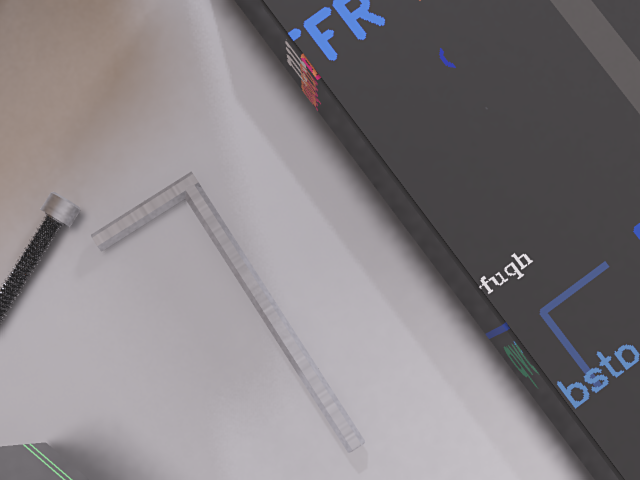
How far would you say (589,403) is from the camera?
315 mm

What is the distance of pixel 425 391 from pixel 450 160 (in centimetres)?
6.6

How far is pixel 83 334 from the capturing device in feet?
1.16

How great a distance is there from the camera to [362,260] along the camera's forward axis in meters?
0.35

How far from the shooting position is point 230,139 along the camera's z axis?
0.36 meters

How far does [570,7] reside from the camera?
1.077 ft

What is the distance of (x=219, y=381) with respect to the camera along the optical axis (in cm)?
35.1

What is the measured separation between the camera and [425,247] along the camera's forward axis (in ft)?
1.14

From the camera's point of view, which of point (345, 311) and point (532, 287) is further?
point (345, 311)

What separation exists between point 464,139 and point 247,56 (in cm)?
7.3

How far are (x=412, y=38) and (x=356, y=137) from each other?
29 millimetres

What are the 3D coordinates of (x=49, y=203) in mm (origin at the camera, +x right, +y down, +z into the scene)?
(-72, -10, 349)

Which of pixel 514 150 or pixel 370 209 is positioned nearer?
pixel 514 150

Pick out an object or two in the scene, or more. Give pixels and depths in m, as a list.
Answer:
- bolt (54, 217): 0.348 m

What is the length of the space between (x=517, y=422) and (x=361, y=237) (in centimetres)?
6.5

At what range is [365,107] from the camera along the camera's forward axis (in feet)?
1.07

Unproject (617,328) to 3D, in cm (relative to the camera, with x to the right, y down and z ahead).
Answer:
(7.2, 2.2, 31.7)
